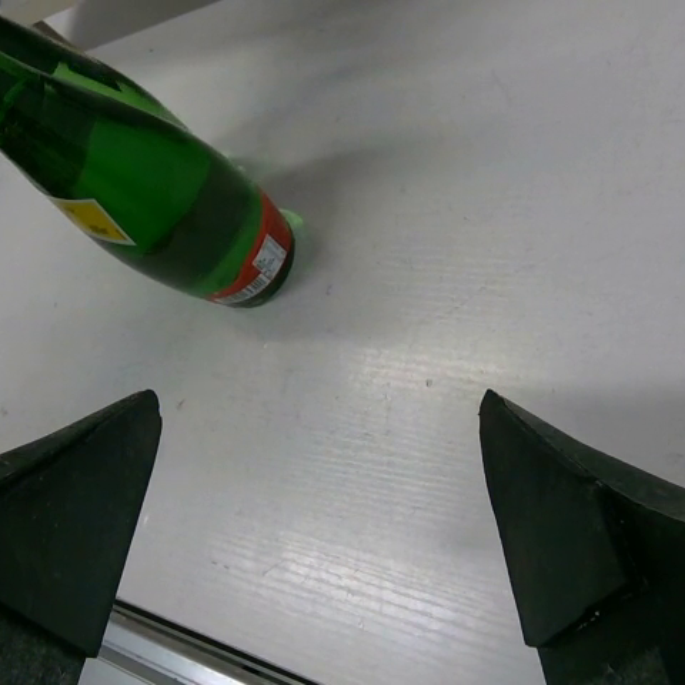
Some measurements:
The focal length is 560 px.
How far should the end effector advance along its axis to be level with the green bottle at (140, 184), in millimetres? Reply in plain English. Only counting the approach direction, the green bottle at (140, 184) is forward of the fingertip plane by 104 mm.
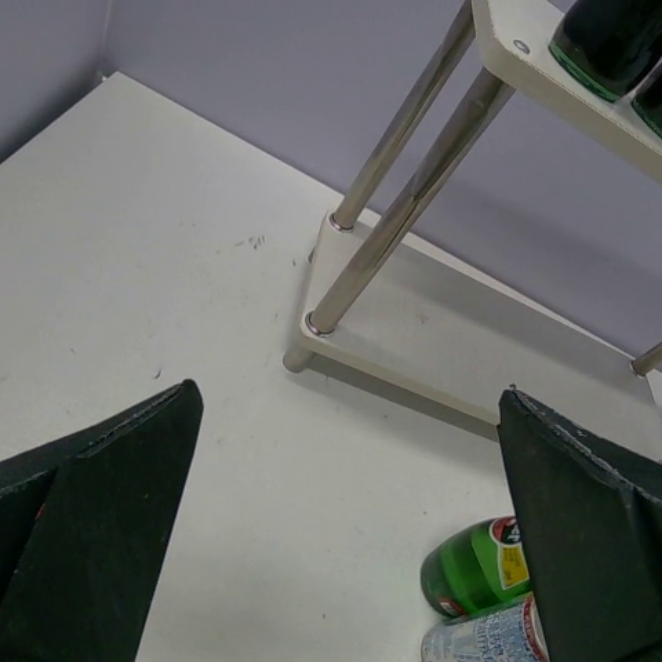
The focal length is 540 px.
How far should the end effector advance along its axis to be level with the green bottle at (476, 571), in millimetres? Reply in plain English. Only counting the approach direction, the green bottle at (476, 571) is forward of the fingertip plane by 45 mm.
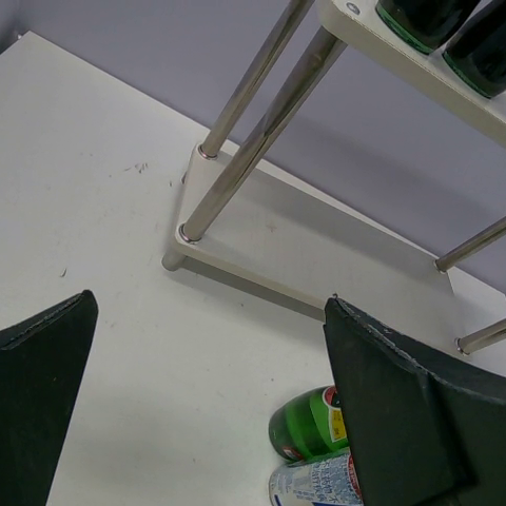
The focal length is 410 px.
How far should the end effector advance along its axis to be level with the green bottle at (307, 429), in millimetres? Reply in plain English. Only counting the approach direction, the green bottle at (307, 429) is forward of the fingertip plane by 50 mm.
